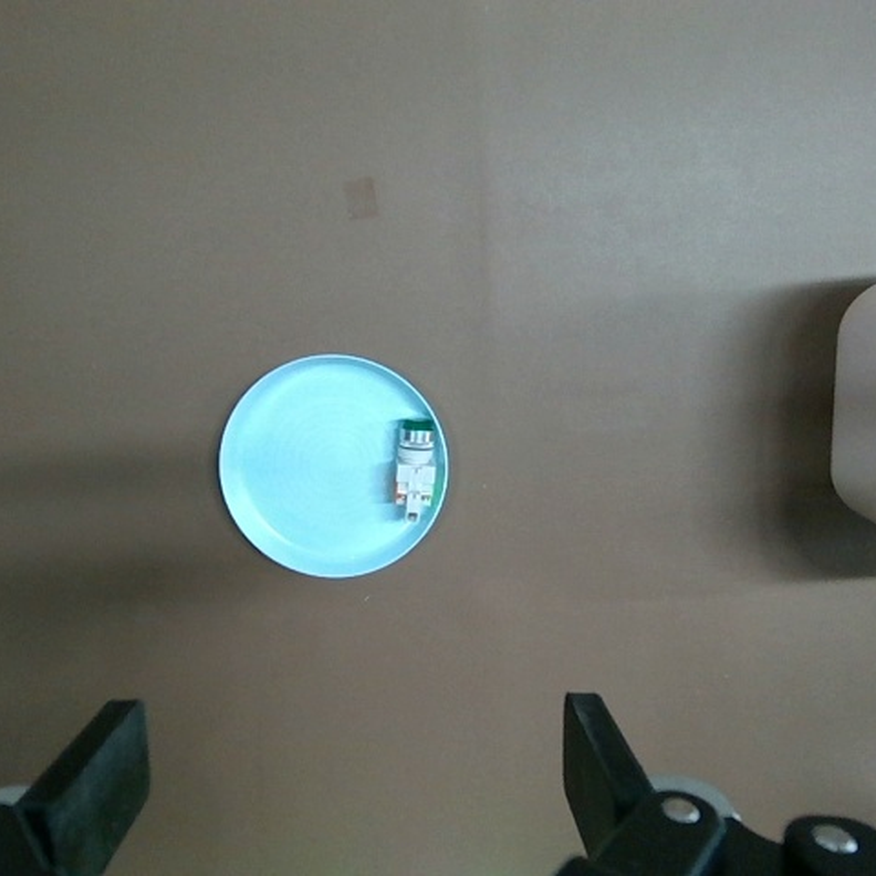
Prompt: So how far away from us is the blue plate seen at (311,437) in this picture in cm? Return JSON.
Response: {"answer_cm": 58.1}

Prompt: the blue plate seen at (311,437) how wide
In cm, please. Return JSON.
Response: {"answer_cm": 18.5}

